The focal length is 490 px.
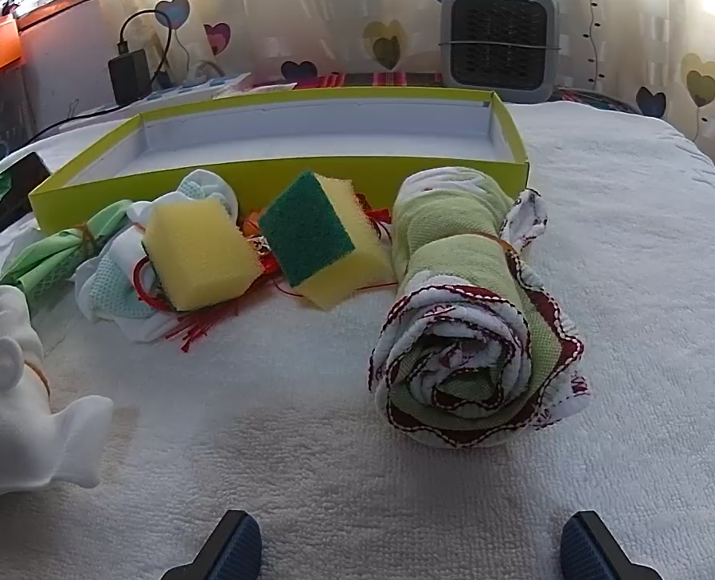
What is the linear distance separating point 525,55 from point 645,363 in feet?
1.281

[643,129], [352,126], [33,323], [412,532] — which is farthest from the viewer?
[643,129]

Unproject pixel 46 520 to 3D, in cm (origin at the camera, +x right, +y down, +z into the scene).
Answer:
(-9.9, 6.4, 11.7)

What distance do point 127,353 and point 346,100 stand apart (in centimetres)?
24.6

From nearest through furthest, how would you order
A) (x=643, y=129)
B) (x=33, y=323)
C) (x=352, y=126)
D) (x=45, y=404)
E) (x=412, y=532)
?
(x=412, y=532)
(x=45, y=404)
(x=33, y=323)
(x=352, y=126)
(x=643, y=129)

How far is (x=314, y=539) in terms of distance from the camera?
111mm

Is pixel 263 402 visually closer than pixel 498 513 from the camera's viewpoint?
No

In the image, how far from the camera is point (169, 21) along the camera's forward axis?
52.1 centimetres

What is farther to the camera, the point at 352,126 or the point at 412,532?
the point at 352,126

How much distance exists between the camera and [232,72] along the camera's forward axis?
62.1cm

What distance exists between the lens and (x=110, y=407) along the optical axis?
12.8 centimetres

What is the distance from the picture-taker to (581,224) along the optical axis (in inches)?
9.17

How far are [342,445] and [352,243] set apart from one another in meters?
0.064

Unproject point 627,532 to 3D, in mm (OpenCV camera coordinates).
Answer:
(70, 61, 102)

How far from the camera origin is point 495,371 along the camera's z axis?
0.388 feet

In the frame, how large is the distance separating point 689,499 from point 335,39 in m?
0.629

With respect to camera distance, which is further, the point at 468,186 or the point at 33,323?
the point at 33,323

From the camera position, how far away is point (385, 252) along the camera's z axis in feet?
0.581

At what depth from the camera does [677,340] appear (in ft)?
0.524

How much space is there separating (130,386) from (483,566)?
0.132m

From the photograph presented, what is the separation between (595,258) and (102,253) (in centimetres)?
22.6

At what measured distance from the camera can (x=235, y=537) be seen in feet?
0.312

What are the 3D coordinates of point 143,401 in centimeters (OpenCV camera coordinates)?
(-7.4, 3.5, 15.5)
